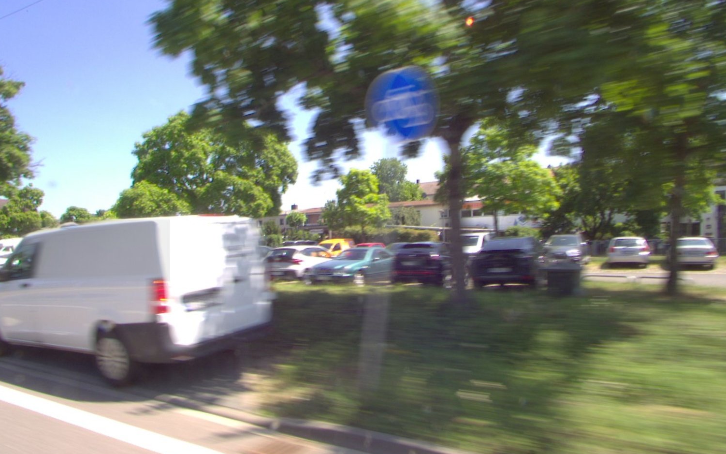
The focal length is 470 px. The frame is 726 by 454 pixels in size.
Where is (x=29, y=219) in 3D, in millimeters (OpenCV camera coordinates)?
(-43341, -887, 60244)

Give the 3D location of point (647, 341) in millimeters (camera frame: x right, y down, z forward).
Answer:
(2790, 1079, 4707)

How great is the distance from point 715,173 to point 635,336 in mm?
8665

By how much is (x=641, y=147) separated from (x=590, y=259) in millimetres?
18141

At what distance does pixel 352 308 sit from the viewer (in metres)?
6.64

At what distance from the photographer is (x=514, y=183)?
94.3 ft

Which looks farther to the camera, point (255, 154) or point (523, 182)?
point (523, 182)

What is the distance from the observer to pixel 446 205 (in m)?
6.79

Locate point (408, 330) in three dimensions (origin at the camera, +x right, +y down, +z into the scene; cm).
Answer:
(57, 126, 599)

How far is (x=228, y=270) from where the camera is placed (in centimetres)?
573

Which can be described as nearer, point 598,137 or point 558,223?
point 598,137

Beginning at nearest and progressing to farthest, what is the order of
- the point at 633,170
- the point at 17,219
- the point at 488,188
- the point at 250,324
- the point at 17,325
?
the point at 250,324, the point at 17,325, the point at 633,170, the point at 488,188, the point at 17,219

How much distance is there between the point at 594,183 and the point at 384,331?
3514 centimetres

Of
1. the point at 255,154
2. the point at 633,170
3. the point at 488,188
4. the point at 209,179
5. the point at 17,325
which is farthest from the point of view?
the point at 209,179

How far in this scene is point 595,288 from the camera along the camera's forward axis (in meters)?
14.1

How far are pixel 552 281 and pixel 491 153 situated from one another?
74.6 feet

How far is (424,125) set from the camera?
433 cm

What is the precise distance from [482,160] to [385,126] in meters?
26.7

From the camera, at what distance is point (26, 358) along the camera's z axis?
6692 mm

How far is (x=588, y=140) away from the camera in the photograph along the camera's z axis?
1217cm

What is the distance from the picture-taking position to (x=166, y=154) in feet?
136

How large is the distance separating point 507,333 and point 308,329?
2.84 metres
